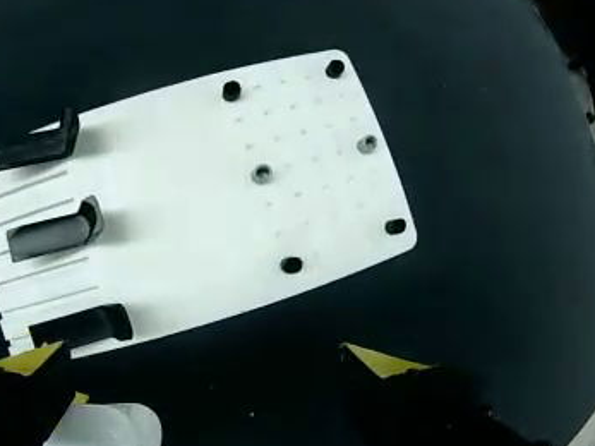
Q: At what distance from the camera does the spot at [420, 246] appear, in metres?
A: It's roughly 0.268 m from the lens.
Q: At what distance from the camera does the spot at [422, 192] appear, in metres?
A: It's roughly 0.273 m from the lens.
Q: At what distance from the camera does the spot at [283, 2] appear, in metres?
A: It's roughly 0.263 m from the lens.
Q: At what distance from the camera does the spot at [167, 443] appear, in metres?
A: It's roughly 0.206 m from the lens.
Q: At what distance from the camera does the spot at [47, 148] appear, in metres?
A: It's roughly 0.178 m from the lens.
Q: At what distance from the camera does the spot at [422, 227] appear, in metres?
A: It's roughly 0.270 m from the lens.
